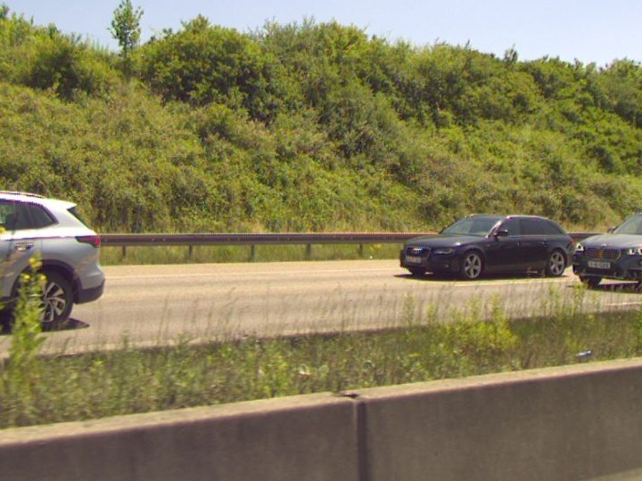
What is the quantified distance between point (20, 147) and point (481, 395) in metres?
23.6

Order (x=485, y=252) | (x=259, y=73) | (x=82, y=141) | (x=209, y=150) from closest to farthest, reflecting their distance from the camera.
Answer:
(x=485, y=252) < (x=82, y=141) < (x=209, y=150) < (x=259, y=73)

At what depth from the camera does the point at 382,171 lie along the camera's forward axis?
114 ft

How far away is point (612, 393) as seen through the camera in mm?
4071

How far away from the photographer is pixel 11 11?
38365 millimetres

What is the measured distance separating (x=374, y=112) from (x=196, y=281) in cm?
2145

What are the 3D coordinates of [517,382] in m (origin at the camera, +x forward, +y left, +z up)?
(3.67, -0.76, -0.54)

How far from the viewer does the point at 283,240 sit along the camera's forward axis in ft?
85.3

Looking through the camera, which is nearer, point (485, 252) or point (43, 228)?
point (43, 228)

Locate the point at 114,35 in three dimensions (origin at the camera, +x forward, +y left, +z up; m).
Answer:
(35.29, 8.58, 8.18)

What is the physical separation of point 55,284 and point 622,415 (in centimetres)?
778

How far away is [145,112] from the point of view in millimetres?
30194

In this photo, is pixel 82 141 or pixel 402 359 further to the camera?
pixel 82 141

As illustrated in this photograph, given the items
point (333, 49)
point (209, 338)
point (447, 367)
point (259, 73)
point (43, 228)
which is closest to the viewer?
point (447, 367)

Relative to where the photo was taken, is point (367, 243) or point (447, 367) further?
point (367, 243)

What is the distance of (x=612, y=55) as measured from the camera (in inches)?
2242

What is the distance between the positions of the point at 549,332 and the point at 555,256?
16743 millimetres

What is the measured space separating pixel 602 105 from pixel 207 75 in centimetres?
2576

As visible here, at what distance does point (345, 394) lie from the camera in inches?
123

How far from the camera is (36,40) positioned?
35.3 meters

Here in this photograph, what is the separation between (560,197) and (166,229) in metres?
21.9

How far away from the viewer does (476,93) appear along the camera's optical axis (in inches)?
1735

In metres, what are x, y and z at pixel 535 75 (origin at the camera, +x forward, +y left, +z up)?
(48.93, -11.27, 8.58)
